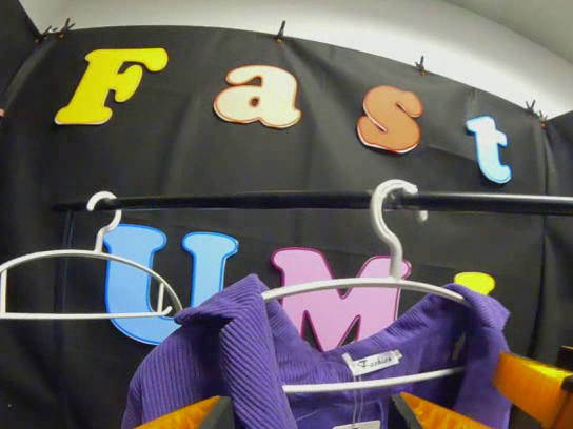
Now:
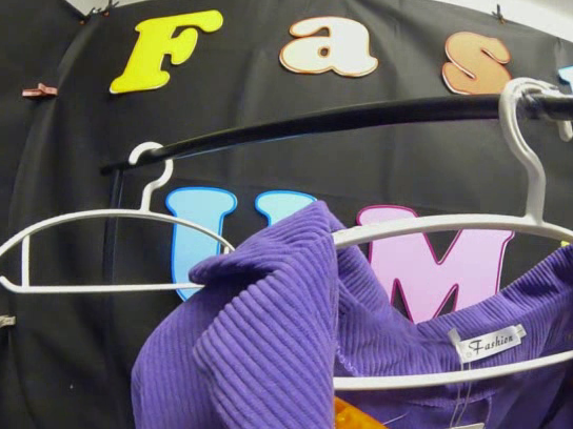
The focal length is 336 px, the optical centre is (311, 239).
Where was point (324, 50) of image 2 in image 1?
[255, 101]
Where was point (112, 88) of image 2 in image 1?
[57, 119]
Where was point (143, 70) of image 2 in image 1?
[88, 104]
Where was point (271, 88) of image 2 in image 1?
[203, 133]
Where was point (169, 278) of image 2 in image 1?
[104, 307]
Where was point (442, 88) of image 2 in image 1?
[355, 141]
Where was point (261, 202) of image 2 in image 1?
[188, 241]
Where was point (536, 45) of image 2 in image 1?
[450, 97]
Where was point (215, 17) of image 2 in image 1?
[161, 56]
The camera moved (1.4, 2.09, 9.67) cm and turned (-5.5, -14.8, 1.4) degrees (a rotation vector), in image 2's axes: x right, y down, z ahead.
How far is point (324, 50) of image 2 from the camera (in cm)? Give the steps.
In image 1: (255, 101)
Lens distortion: too large to triangulate
Depth ≈ 71.5 cm
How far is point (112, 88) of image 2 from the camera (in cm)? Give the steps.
In image 1: (57, 119)
Lens distortion: too large to triangulate
Depth ≈ 73.2 cm
